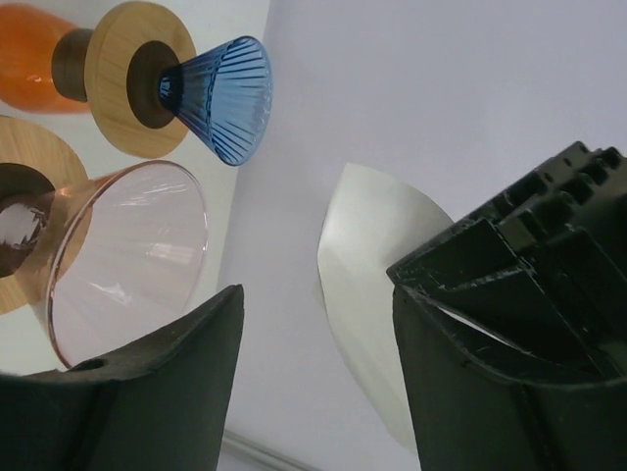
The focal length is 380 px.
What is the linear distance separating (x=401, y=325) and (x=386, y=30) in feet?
2.320

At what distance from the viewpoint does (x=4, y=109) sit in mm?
337

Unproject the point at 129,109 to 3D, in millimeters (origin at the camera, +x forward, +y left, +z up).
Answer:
(294, 146, 99)

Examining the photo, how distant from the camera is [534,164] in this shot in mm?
661

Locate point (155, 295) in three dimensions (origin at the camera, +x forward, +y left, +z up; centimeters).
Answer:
(22.4, 9.6, -3.4)

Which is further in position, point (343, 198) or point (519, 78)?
point (519, 78)

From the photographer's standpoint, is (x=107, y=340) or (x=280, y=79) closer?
(x=107, y=340)

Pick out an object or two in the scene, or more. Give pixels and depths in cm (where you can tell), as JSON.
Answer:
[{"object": "filter", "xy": [367, 265], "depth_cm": 18.8}, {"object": "clear pink dripper", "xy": [127, 256]}]

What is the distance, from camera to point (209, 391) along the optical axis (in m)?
0.099

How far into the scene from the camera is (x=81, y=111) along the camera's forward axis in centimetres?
33.1

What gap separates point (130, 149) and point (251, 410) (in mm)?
742

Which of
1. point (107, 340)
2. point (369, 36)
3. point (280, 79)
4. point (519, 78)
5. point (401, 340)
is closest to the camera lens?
point (401, 340)

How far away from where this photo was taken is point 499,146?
67.2 cm

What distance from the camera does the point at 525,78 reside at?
2.124ft

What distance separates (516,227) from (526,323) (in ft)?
0.144

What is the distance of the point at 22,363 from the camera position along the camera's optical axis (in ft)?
1.395

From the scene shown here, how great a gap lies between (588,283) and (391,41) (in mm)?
698

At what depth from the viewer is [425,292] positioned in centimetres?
17.6
